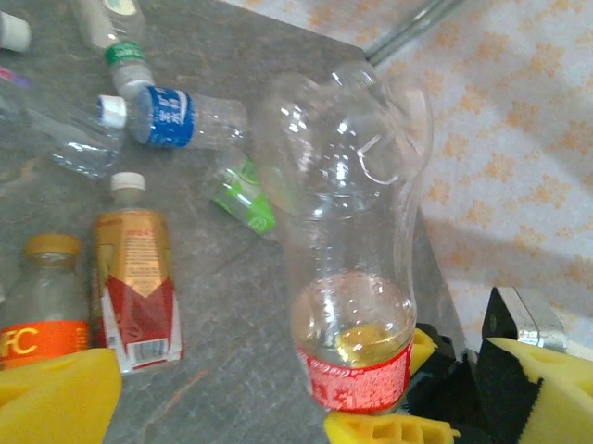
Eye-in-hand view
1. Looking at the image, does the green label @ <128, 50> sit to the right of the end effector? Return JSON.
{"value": false}
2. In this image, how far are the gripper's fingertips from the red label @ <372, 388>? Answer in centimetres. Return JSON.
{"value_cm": 10.0}
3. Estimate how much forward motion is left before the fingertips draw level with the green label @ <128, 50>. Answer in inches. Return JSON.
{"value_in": 13.8}
